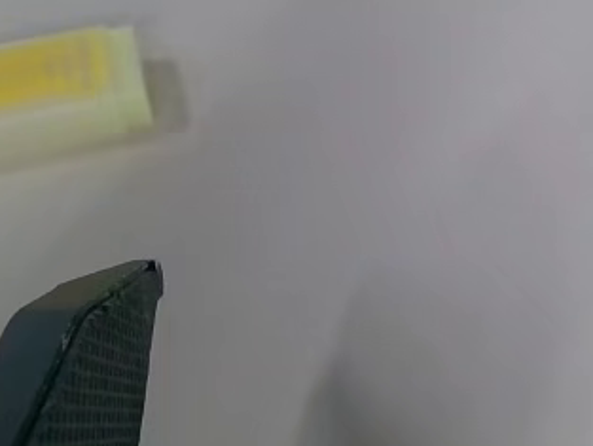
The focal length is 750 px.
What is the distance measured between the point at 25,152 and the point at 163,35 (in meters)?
0.044

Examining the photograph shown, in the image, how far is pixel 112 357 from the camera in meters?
0.081

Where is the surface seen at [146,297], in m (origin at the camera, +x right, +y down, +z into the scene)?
(-0.019, 0.009, 0.095)

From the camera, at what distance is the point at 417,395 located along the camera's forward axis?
0.427 ft

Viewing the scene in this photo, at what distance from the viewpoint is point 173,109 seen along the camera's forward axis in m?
0.164

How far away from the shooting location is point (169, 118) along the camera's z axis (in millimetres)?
163

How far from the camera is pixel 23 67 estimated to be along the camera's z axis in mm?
160

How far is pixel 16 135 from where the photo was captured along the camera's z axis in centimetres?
15.5

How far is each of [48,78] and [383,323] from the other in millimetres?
86

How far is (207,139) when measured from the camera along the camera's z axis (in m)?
0.160

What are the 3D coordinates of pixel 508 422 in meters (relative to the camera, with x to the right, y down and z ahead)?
(0.036, 0.034, 0.126)

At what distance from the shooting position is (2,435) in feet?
0.202

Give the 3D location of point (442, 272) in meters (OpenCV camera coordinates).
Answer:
(0.028, 0.009, 0.142)

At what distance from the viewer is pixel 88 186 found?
153 millimetres
